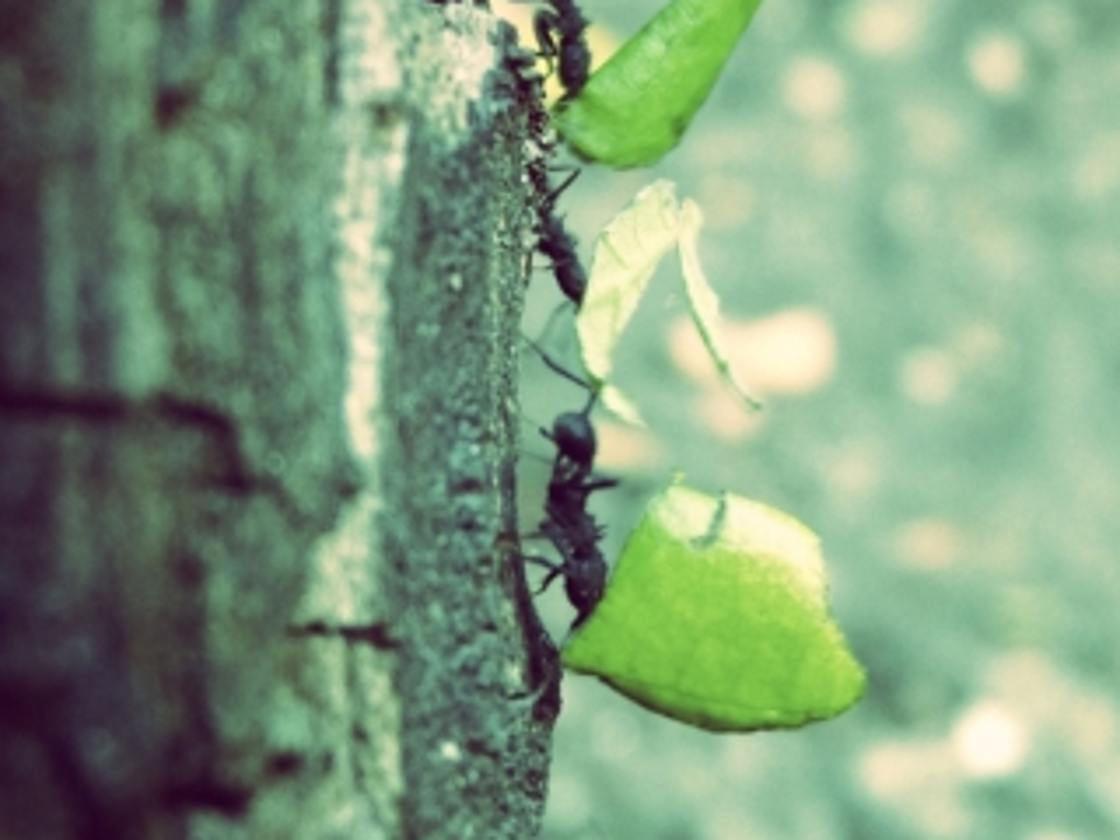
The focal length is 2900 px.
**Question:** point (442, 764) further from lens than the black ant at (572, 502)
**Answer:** No

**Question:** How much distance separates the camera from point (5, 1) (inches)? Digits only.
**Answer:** 3.4

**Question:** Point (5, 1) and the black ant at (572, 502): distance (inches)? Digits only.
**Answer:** 1.6

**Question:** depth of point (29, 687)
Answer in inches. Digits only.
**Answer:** 3.4

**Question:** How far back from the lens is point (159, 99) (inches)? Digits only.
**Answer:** 3.5

